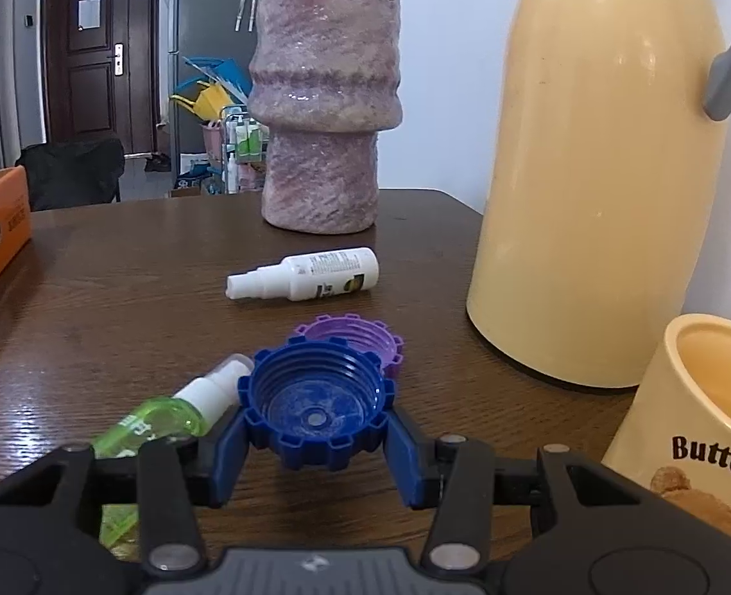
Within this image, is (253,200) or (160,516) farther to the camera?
(253,200)

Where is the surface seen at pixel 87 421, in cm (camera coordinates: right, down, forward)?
(-12.3, 5.6, 18.3)

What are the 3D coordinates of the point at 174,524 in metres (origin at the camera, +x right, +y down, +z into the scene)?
(-0.027, 0.034, 0.061)

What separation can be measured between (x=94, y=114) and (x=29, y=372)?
4.49 metres

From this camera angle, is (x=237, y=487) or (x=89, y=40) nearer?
(x=237, y=487)

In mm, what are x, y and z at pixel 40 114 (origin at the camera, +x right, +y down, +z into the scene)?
(-2932, -1716, 3397)

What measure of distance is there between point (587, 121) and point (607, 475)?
6.73 inches

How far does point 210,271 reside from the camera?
0.33 m

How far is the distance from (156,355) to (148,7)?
4.49m

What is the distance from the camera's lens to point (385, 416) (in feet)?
0.43

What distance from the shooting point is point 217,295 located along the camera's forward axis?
298 mm

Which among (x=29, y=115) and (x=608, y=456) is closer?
(x=608, y=456)

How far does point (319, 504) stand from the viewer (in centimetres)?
16.4

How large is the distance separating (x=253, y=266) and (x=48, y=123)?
455.5cm

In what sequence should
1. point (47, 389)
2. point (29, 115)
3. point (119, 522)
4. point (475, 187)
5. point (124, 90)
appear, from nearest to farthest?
point (119, 522) → point (47, 389) → point (475, 187) → point (29, 115) → point (124, 90)

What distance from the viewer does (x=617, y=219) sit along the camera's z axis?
0.20 metres

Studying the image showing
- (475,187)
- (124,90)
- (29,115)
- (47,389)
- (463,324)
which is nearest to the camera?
(47,389)

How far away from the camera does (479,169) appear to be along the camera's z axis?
0.63m

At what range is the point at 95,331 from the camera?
247 mm

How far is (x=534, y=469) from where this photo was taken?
0.300 ft

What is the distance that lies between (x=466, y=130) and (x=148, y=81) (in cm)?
409.5

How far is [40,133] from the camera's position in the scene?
3459 mm

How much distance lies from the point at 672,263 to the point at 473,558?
0.21 meters
